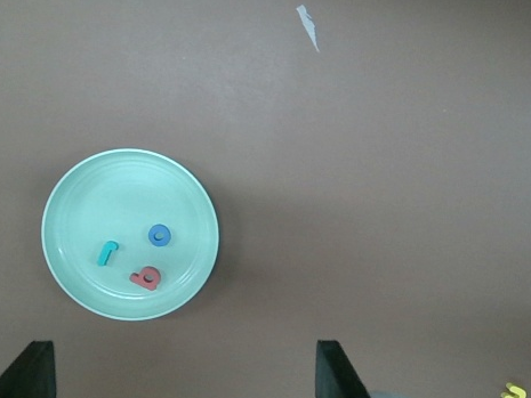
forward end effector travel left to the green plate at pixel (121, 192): 13.6 inches.
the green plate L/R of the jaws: Left.
